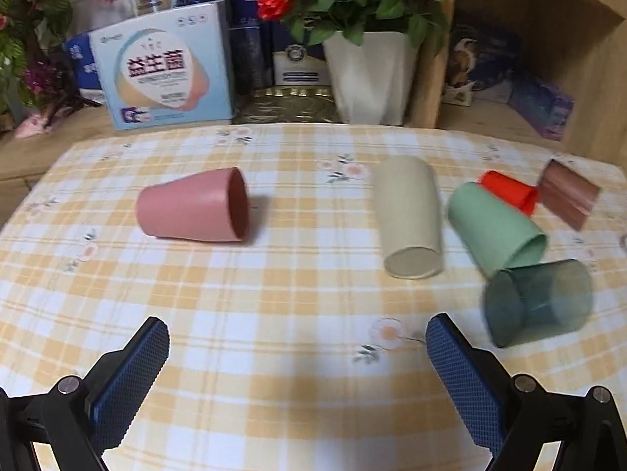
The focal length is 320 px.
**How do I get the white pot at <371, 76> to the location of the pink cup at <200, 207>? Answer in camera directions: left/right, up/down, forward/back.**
left 7.9 inches, down 8.5 inches and back 6.9 inches

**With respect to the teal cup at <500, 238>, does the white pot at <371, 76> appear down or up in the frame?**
up

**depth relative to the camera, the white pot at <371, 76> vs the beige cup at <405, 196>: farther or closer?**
farther

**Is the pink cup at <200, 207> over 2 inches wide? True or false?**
true

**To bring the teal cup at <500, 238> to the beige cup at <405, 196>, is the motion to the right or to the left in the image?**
left

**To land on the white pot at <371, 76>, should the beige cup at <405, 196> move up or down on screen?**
up

